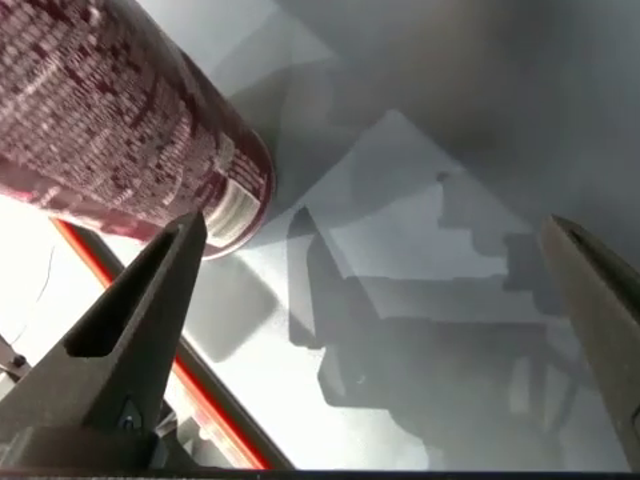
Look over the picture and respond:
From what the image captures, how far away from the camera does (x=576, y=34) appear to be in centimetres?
20.2

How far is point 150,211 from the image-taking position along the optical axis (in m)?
0.13

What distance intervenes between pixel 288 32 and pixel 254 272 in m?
0.13

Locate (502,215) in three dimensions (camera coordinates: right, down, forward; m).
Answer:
(0.082, -0.011, 0.193)

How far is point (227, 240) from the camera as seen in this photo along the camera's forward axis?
18.7 centimetres

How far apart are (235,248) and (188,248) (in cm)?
9.0

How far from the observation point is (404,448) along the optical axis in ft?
0.59

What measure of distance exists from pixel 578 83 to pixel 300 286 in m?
0.16

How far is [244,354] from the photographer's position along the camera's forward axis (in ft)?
0.65

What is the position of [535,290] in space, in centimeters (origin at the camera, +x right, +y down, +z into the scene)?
(9.4, 2.2, 18.4)

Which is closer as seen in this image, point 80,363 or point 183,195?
point 80,363

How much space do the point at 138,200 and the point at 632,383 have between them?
122 mm

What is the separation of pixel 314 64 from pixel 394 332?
0.453ft

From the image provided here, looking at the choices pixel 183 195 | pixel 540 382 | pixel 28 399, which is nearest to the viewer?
pixel 28 399

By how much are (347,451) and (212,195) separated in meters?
0.12

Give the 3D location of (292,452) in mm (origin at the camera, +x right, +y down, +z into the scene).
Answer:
(-11, 90, 186)

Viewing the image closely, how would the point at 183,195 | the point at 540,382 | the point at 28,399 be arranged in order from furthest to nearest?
1. the point at 540,382
2. the point at 183,195
3. the point at 28,399

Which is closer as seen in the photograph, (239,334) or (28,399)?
(28,399)

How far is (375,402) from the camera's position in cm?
18.5

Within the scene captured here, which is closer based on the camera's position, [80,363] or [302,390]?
[80,363]

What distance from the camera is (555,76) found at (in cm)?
20.1

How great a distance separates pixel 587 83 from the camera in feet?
0.65

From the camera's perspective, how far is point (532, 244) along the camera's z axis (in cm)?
18.8
